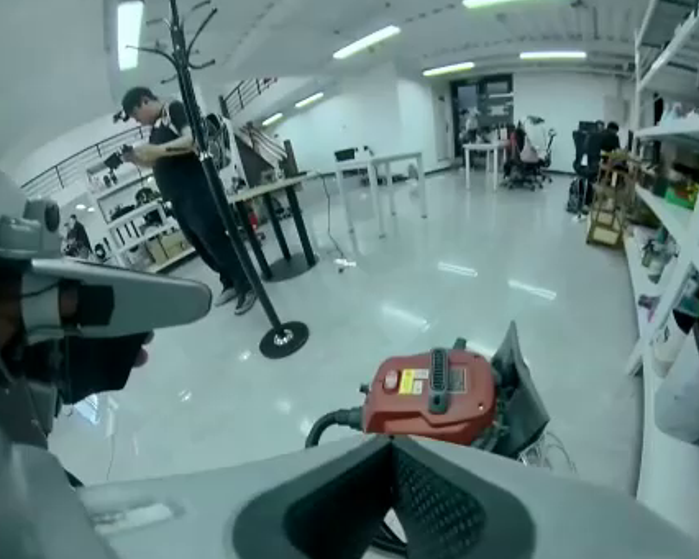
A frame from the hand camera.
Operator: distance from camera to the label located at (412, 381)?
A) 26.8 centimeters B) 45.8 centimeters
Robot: B) 45.8 centimeters
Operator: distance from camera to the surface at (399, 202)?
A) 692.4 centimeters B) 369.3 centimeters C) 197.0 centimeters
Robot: B) 369.3 centimeters
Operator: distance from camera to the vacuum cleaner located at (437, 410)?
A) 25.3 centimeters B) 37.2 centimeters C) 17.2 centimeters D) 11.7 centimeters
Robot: B) 37.2 centimeters
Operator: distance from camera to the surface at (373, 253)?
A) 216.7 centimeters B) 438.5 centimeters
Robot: A) 216.7 centimeters
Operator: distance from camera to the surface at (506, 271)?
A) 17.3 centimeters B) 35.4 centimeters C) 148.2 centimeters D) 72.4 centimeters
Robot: C) 148.2 centimeters
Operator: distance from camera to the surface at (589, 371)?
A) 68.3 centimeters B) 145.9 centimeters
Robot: A) 68.3 centimeters
